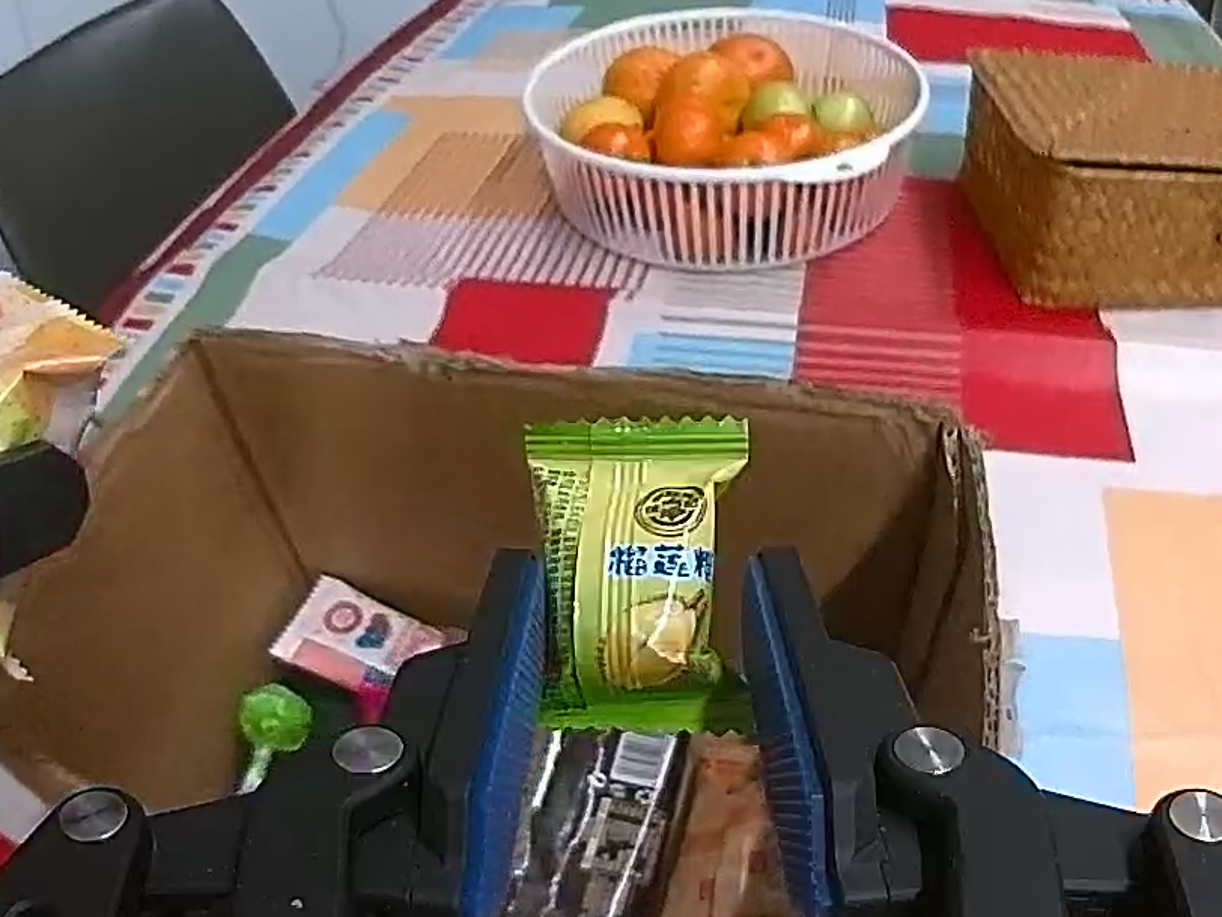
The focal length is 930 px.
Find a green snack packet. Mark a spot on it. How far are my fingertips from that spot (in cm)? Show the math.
Where the fingertips would meet: pixel (652, 581), depth ~ 12.9 cm
Green snack packet: pixel (626, 494), depth ~ 12.3 cm
Ahead = object depth - fingertip depth = 12.3 - 12.9 = -0.6 cm
Right of the fingertips ~ -0.4 cm
Down from the fingertips ~ -1.4 cm
Straight-line distance = sqrt(ahead**2 + right**2 + down**2) = sqrt((-0.6)**2 + (-0.4)**2 + (-1.4)**2) = 1.6 cm
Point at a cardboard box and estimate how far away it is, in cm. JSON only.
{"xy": [274, 460], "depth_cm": 29.6}
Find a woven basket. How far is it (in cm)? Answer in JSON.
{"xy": [1111, 181], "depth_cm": 43.8}
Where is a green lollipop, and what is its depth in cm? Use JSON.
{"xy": [274, 718], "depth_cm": 28.0}
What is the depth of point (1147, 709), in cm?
29.6
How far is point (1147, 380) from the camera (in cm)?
43.7
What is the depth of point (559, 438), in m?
0.127
